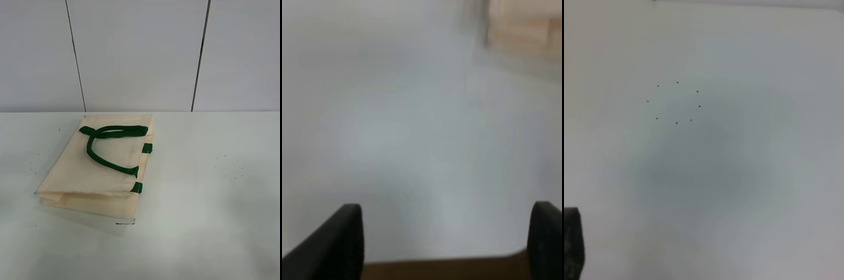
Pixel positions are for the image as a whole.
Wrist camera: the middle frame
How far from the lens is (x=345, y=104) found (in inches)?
14.08

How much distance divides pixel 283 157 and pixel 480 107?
0.653 feet

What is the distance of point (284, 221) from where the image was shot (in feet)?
1.14

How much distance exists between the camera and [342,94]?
35.9 cm

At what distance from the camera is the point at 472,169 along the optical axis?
34.6 cm

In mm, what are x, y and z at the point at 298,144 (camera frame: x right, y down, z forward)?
(-121, 5, 354)

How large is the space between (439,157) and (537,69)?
0.13 metres

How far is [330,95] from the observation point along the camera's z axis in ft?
1.18

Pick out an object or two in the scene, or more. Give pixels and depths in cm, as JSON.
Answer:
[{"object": "bag", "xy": [549, 29], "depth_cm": 34.6}]

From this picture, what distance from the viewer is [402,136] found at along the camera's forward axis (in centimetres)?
35.1

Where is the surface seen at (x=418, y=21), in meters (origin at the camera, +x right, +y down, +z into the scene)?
(-0.004, -0.123, 0.369)

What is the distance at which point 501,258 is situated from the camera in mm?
338

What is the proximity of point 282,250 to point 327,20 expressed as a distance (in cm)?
23.3

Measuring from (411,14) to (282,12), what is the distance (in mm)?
134

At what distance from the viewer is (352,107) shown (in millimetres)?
357
